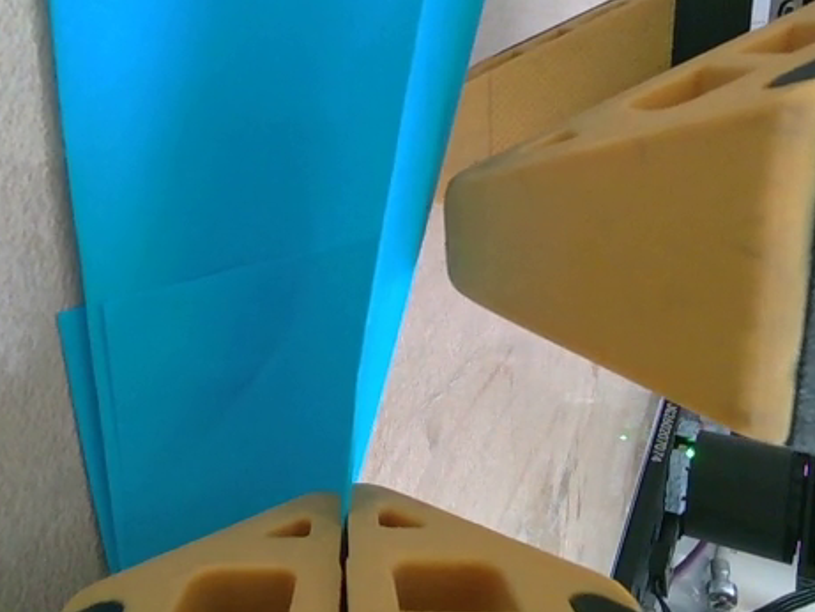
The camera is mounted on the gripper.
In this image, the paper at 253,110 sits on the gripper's left.
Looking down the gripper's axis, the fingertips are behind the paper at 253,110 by 0.025 m.
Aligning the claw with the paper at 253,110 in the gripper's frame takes 0.012 m to the left and 0.049 m up.
